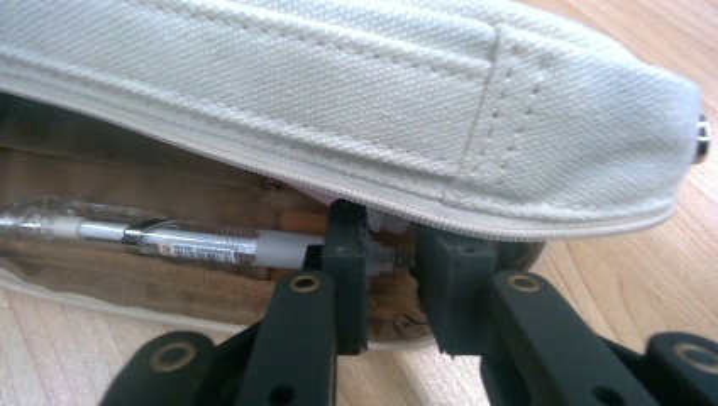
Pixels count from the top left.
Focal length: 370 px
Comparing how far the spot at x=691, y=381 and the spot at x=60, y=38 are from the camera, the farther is the spot at x=60, y=38.
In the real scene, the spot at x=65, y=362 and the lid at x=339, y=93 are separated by 12 centimetres, point to point.
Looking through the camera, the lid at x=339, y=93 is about 7 centimetres away.
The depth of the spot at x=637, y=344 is 12 centimetres.
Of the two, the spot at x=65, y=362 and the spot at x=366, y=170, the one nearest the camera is the spot at x=366, y=170.
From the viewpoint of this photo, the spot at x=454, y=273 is 7 centimetres away.
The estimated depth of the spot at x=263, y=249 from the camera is 10 centimetres.
